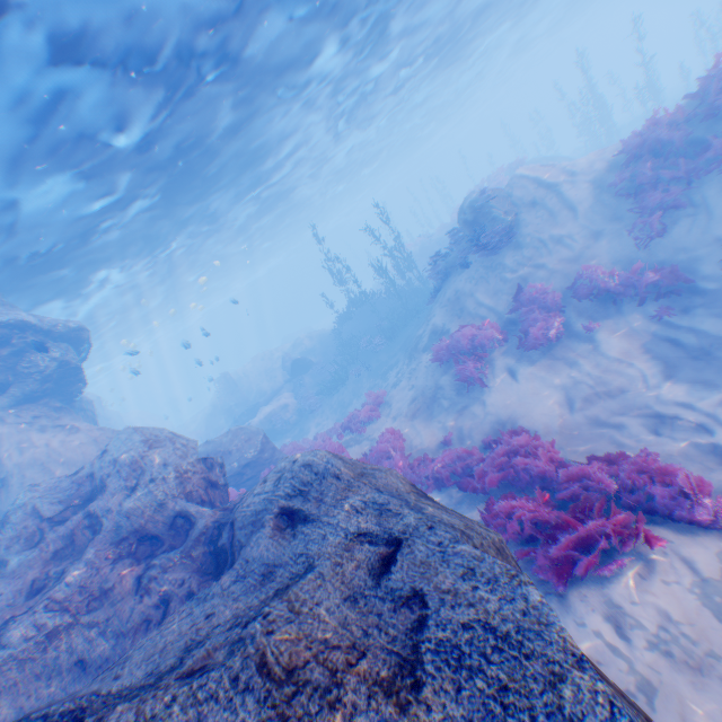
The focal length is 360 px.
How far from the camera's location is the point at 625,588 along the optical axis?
14.5 ft

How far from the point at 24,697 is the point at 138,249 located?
2049cm

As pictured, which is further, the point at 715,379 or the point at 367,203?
the point at 367,203

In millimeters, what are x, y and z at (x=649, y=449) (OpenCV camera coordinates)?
(5658, 1738, 7086)

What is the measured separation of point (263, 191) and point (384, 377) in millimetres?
16270

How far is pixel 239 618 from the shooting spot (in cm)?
373

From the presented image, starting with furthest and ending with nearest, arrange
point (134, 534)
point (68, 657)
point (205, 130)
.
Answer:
point (205, 130) > point (134, 534) > point (68, 657)

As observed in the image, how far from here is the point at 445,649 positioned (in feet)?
8.73

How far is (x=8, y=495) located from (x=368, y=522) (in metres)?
14.3

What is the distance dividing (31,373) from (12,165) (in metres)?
7.62

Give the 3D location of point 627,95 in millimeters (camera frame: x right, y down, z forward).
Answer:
(49425, -49216, 66875)

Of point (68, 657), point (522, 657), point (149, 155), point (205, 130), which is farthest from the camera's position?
point (205, 130)

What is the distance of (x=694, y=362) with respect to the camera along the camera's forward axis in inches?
332

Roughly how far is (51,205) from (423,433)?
14.7 metres

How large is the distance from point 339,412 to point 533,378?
13.7 m

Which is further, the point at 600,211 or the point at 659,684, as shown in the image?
the point at 600,211

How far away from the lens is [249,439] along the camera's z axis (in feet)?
48.4

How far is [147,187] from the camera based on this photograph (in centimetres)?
1520

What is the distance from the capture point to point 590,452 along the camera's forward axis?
7.40 meters

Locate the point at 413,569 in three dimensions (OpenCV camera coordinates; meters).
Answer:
(0.50, 1.97, 3.41)

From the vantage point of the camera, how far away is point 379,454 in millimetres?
11148

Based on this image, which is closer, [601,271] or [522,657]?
[522,657]

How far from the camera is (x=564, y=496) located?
20.2 ft
